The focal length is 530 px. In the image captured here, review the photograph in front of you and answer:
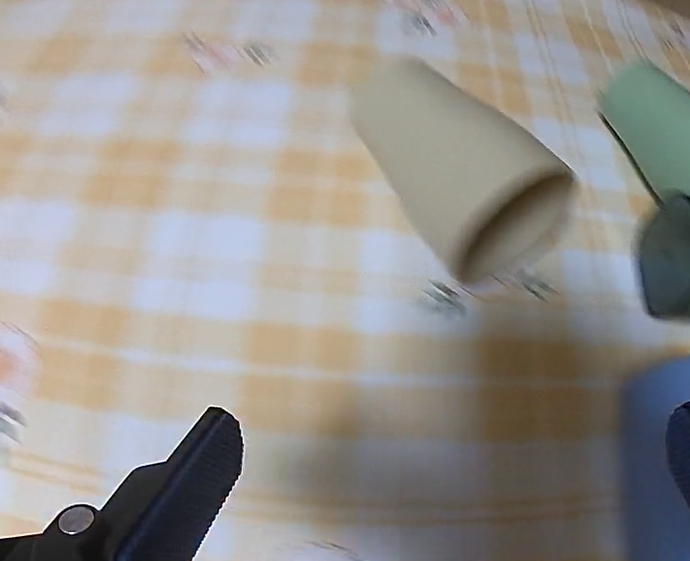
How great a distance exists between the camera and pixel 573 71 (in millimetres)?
353

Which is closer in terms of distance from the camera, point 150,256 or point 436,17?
point 150,256

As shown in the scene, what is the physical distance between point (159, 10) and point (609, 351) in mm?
385

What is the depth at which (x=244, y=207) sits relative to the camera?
0.265 m

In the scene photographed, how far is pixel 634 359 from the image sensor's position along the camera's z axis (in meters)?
0.235

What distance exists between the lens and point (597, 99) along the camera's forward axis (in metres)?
0.339

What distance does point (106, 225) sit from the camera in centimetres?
25.4

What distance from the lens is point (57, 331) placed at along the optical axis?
0.224 meters

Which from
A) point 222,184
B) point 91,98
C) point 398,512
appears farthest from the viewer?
point 91,98

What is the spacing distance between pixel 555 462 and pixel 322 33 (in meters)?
0.309

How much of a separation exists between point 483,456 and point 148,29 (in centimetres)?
35.2

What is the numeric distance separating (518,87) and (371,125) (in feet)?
0.464

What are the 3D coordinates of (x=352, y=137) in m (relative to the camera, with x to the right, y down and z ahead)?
(0.003, -0.081, 0.295)

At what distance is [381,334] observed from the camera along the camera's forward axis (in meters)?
0.235

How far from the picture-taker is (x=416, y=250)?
0.853 ft

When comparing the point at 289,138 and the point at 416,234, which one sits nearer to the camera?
the point at 416,234

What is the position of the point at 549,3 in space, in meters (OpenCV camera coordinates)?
(0.176, -0.252, 0.405)

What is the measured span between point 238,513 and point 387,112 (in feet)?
0.628

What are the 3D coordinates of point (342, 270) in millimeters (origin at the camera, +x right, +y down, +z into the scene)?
(-1, -5, 251)

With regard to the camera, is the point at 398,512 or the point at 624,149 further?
the point at 624,149

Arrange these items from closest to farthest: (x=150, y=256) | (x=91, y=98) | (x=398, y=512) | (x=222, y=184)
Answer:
1. (x=398, y=512)
2. (x=150, y=256)
3. (x=222, y=184)
4. (x=91, y=98)

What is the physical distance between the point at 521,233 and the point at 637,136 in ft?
0.377

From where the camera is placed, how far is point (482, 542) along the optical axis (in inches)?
7.53
